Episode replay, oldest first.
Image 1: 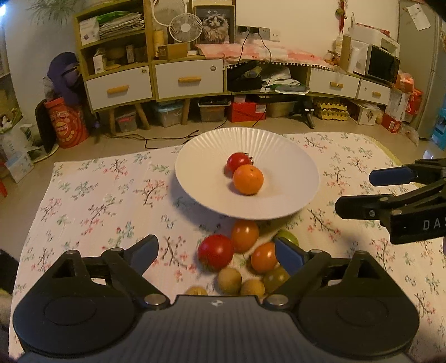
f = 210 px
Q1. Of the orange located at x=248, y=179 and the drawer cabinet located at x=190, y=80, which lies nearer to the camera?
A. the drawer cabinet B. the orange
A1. B

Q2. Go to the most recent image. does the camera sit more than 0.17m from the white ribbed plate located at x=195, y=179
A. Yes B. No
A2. A

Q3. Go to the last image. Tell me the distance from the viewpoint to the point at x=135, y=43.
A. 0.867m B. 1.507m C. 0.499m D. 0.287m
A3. A

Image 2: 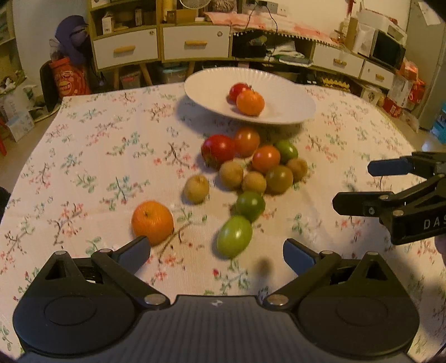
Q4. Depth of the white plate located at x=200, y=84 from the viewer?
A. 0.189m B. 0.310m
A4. B

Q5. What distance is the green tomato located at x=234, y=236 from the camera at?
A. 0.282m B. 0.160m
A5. B

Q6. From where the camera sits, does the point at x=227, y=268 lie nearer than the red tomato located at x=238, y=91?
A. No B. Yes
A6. B

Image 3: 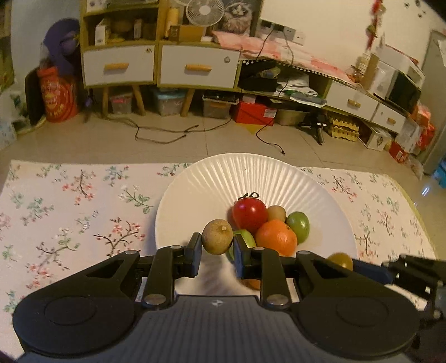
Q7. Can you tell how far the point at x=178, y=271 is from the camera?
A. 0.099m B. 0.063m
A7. A

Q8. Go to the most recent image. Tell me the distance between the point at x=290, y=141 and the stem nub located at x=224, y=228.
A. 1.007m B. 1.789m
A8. A

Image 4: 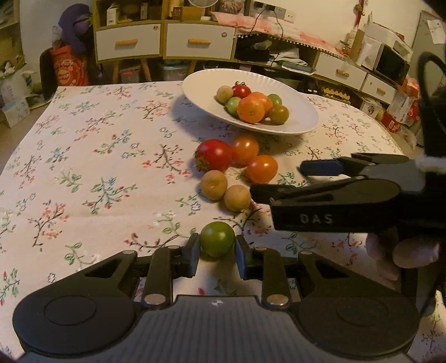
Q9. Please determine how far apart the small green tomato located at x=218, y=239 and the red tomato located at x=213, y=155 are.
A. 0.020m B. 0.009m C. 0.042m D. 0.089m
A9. D

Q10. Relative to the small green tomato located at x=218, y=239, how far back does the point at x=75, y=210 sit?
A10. 0.024m.

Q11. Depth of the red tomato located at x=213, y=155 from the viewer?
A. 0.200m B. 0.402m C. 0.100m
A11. A

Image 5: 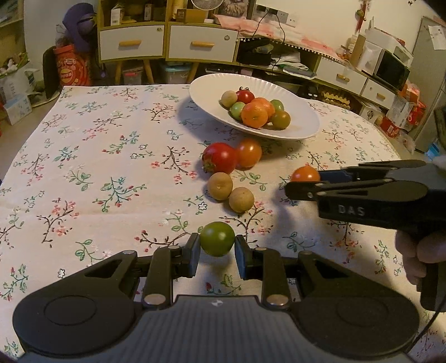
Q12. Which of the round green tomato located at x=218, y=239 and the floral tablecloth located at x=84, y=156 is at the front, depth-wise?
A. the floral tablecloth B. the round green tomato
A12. B

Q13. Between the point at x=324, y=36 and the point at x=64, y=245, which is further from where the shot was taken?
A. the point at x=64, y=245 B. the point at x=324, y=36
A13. B

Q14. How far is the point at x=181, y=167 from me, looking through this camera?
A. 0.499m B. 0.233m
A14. B

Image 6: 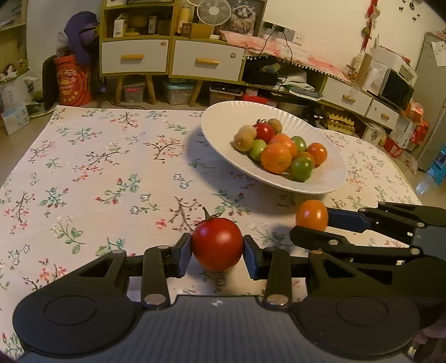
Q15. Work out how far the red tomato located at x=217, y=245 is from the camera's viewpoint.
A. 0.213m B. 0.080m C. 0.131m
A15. C

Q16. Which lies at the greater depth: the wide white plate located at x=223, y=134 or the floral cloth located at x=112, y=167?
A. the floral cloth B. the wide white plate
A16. B

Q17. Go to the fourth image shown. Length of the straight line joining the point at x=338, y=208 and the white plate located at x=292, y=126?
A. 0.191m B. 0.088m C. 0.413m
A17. A

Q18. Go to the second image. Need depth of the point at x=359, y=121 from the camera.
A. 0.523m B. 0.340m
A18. B

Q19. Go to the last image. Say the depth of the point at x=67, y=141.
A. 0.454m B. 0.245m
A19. B

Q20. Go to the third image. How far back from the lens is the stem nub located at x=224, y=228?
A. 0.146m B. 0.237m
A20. A

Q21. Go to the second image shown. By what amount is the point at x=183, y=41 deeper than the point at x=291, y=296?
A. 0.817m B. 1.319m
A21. A

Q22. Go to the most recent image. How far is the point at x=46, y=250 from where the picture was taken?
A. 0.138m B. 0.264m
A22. A

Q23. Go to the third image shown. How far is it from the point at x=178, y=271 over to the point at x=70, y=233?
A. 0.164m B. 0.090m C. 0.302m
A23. A

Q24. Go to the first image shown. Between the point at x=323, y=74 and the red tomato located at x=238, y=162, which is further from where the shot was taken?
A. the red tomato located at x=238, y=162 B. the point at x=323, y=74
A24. B

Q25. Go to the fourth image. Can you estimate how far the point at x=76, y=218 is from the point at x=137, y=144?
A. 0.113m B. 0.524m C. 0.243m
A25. A

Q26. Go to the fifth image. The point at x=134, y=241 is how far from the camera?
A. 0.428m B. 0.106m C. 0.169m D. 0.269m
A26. C

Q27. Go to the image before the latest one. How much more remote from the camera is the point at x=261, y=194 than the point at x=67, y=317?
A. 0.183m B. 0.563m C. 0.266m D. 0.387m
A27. A

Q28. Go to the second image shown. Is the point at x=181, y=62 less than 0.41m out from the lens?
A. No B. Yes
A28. A

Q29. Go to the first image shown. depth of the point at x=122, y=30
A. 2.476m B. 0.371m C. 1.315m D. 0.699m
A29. D

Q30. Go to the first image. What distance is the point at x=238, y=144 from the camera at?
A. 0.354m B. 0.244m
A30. A

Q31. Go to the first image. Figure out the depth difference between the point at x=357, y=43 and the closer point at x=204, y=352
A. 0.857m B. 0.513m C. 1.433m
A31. A

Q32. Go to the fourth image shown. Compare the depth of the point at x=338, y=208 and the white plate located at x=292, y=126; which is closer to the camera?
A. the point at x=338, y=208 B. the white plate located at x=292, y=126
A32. A

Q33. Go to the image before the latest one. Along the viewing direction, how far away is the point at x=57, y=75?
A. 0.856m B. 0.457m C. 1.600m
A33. A

